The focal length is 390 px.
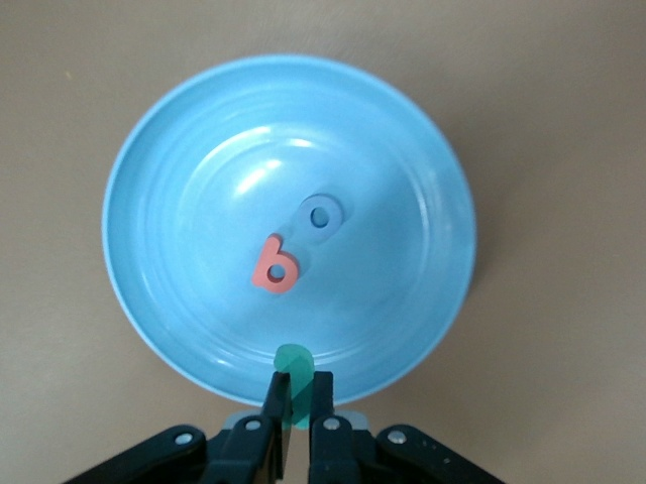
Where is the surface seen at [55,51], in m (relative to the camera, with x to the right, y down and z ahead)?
(-0.141, -0.101, 0.202)

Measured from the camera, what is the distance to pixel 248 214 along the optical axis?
0.222 meters

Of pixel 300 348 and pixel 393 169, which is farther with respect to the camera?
pixel 393 169

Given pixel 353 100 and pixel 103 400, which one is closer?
pixel 353 100

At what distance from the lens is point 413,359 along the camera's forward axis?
22.9cm

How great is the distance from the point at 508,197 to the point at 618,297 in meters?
0.101

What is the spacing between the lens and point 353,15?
0.196 m

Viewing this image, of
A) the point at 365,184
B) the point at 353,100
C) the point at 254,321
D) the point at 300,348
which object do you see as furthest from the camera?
the point at 254,321

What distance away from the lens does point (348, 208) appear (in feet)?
0.726

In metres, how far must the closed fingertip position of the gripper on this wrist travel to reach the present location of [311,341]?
0.080

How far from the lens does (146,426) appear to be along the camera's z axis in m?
0.274

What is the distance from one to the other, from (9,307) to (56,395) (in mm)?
69

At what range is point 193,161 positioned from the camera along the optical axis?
0.692ft

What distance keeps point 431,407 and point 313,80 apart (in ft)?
0.729

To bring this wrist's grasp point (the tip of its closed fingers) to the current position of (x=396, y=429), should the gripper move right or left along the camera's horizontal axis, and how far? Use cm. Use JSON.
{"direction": "right", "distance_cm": 3.0}

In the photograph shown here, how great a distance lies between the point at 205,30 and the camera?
198 mm

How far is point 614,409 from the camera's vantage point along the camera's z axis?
26.8 centimetres

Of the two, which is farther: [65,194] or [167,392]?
[167,392]

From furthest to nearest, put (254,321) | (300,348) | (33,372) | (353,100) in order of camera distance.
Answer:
(33,372) > (254,321) > (353,100) > (300,348)

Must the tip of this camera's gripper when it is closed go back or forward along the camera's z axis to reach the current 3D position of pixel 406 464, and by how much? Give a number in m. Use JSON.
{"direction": "back", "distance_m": 0.065}

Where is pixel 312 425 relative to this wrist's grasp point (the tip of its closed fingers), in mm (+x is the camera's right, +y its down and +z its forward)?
(6, -6, -42)

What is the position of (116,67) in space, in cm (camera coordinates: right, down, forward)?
(-11.0, -9.4, 20.4)

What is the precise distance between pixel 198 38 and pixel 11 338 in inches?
8.81

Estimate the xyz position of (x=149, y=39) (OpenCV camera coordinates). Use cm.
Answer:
(-9.1, -10.7, 20.0)

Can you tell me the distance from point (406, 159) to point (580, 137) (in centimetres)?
9.9

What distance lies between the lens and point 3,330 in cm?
25.1

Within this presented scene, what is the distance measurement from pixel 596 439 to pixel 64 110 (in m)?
0.400
